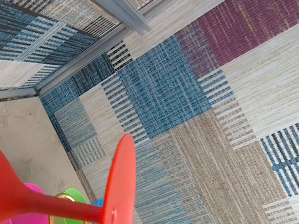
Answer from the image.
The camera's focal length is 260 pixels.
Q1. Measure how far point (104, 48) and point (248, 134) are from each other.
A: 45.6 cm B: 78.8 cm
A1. A

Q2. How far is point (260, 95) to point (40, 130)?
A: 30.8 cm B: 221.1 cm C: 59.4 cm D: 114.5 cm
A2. C

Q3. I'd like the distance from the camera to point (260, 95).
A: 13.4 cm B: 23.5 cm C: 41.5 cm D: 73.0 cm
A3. D

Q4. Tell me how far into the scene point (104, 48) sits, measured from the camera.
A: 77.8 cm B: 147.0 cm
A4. A

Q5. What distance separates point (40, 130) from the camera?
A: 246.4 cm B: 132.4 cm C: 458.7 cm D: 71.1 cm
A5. D

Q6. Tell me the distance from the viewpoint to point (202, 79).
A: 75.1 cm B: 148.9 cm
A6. A

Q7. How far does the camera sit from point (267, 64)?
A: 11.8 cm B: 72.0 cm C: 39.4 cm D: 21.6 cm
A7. B

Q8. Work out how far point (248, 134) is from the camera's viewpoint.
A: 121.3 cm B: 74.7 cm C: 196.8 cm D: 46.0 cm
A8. B

